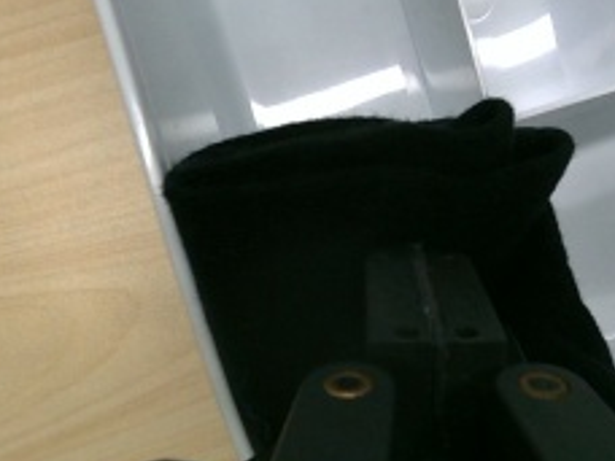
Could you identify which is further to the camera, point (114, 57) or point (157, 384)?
point (157, 384)

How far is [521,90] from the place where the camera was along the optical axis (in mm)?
169

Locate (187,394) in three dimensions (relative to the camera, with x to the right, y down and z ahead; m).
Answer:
(-0.036, 0.050, 0.179)

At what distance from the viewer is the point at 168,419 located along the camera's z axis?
18.0 cm

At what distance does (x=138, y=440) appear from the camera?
181 millimetres

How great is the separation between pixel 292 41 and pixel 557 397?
0.439 feet

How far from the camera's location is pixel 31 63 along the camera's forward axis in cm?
17.7

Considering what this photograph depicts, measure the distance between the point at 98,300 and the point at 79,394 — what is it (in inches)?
1.17

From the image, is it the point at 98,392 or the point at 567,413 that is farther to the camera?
the point at 98,392

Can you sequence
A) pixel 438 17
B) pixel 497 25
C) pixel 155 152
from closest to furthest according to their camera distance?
pixel 155 152
pixel 438 17
pixel 497 25

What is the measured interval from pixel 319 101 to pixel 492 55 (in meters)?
0.052

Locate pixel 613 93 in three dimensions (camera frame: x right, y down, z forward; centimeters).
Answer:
(6.8, -3.0, 12.5)

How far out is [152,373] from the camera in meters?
0.179

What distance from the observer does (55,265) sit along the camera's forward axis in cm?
17.9

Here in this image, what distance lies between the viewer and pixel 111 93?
0.578 ft

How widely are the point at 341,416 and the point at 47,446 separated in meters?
0.151

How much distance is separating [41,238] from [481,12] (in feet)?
0.475

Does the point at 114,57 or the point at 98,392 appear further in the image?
the point at 98,392

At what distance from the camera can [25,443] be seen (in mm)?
183

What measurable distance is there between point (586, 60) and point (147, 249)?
14.1 centimetres

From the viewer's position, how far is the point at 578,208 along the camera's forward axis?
16.9 centimetres

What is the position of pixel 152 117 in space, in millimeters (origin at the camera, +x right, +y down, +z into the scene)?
(-23, -17, 91)

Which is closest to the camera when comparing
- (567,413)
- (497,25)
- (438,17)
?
(567,413)
